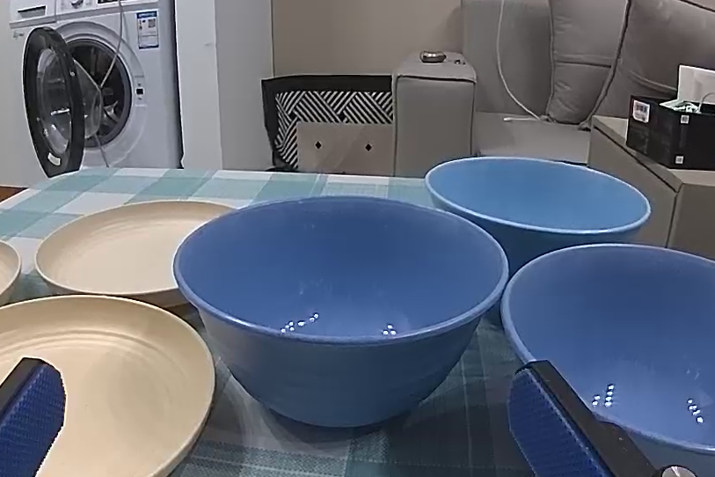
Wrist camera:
Operator: what is distance of the washing machine to the camera
[A] 3.362 m
[B] 2.244 m
[C] 1.000 m
[D] 1.498 m
Robot: D
Operator: Check whether the width of the large blue bowl at pixel (341, 311) is under 0.055 m.
[A] No
[B] Yes
Robot: A
Operator: Camera-wise, the large cream plate at pixel (117, 251) or the beige plate at pixel (136, 374), which is closer?
[A] the large cream plate
[B] the beige plate
Robot: B
Operator: From the camera, how far is the large blue bowl at pixel (341, 311)?
[A] 0.330 m
[B] 0.236 m
[C] 0.168 m
Robot: A
